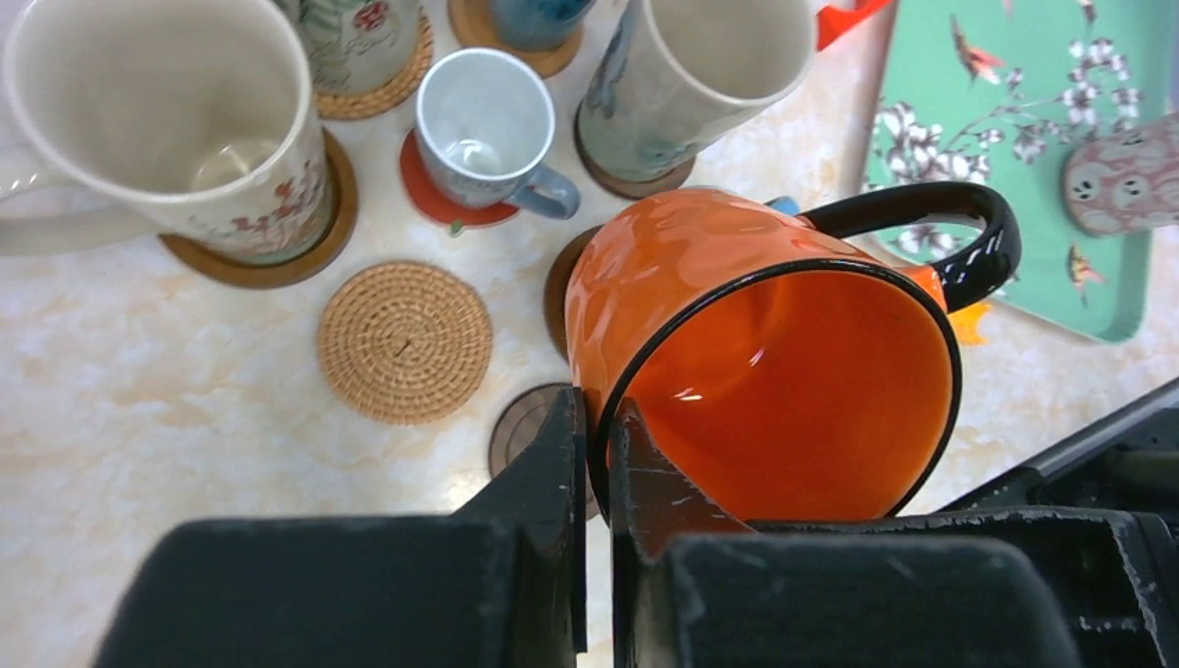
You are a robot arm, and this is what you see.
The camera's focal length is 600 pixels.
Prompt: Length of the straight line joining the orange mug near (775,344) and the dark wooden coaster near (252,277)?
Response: 28.9 cm

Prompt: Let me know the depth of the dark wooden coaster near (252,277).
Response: 33.5 cm

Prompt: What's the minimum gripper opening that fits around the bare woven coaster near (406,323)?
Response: 9.8 cm

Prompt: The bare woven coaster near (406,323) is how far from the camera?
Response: 36.0 cm

